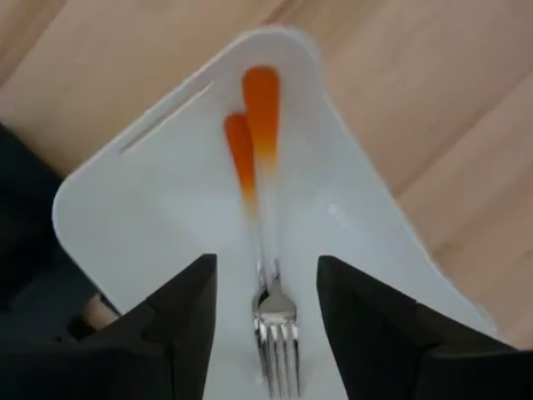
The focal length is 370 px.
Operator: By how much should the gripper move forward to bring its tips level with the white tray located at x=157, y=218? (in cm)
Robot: 13.1 cm.
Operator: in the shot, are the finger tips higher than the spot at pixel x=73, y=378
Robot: Yes.
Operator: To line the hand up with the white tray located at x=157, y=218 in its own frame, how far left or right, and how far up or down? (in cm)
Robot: Left: 6.4 cm / down: 3.3 cm.
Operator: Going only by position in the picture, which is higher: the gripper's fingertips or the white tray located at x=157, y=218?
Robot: The white tray located at x=157, y=218.
